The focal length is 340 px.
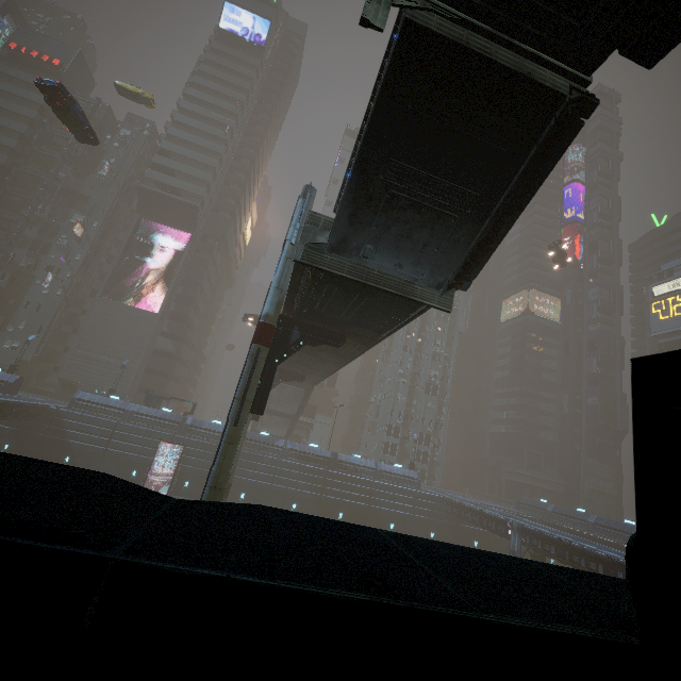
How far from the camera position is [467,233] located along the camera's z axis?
10312 mm

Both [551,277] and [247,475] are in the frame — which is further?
[551,277]

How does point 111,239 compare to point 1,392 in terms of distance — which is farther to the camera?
point 111,239

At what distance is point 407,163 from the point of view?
9.15 metres

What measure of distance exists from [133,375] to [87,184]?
32784 millimetres

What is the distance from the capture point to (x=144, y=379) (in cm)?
5147

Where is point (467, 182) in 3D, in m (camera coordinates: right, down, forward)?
(3.50, -4.35, 9.37)

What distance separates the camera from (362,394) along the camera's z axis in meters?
78.1

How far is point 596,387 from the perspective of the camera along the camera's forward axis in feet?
217

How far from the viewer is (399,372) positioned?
203ft

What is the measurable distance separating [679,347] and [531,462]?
106ft

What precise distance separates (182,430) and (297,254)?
35.0m

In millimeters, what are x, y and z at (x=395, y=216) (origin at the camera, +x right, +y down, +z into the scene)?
(1627, -3680, 10109)

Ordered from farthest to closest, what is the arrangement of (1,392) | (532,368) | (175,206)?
(532,368) → (175,206) → (1,392)

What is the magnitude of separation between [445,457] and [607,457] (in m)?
30.7

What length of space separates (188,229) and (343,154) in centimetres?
4126

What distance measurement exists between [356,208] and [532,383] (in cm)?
7196

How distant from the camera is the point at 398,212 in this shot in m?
10.0

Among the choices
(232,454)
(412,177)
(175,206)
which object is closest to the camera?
(412,177)

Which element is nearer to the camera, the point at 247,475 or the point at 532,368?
the point at 247,475

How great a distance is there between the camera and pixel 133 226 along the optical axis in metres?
53.6

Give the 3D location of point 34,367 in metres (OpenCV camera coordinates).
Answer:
(-45.71, 4.05, 50.88)

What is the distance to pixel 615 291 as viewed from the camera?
72875 millimetres
